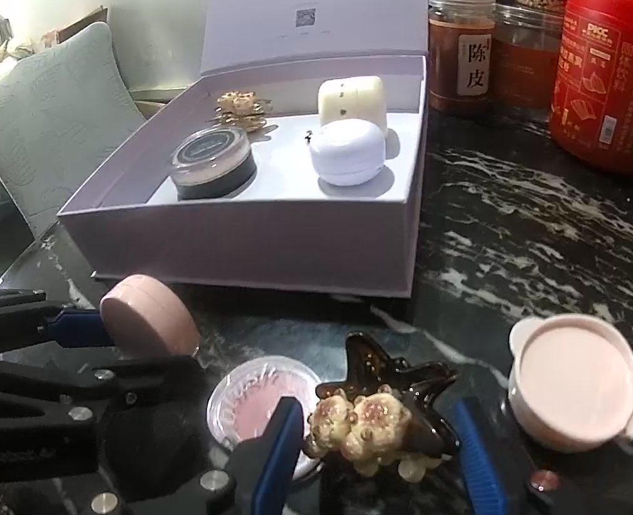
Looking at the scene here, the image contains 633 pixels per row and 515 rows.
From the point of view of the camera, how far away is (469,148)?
0.921 feet

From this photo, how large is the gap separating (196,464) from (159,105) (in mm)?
1067

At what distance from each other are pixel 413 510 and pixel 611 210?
23.4 centimetres

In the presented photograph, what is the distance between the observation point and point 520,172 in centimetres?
25.1

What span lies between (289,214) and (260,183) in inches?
4.72

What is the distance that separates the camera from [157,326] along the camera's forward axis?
0.478ft

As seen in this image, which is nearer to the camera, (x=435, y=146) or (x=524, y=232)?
(x=524, y=232)

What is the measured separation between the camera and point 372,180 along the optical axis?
0.259 metres

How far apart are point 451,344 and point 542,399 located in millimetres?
53

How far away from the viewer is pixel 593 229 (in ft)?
0.656

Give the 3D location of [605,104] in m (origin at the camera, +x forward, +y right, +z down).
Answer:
(0.206, 0.200, -0.120)

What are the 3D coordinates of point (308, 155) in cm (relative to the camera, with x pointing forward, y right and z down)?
(29.9, -0.8, -8.0)

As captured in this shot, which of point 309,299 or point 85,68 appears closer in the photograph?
point 309,299

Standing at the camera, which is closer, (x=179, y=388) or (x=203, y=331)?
(x=179, y=388)

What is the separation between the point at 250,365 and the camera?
0.167m

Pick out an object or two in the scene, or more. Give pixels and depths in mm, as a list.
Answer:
- red canister (616, 71): 185 mm
- box (255, 241): 187 mm
- pale pink dish (576, 380): 121 mm

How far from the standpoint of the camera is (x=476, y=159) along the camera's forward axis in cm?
26.9

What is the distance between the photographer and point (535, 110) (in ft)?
0.975
